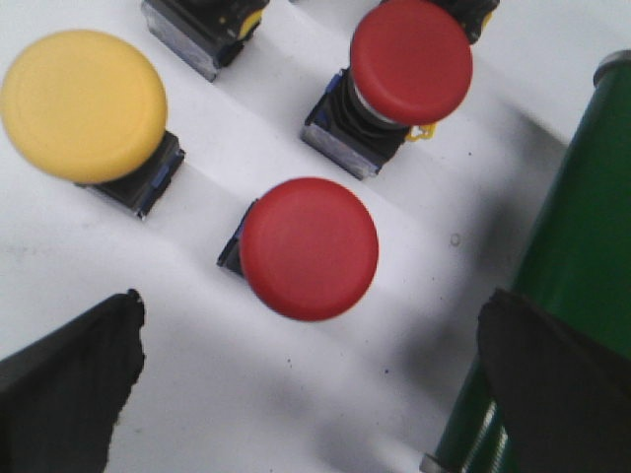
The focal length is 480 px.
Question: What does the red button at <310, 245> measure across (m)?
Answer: My estimate is 0.038 meters.

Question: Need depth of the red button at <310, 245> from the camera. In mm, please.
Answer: I'd estimate 128 millimeters.

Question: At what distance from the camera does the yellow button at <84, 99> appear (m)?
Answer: 0.119 meters from the camera.

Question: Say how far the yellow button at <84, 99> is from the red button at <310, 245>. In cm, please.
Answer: roughly 6.7 centimeters

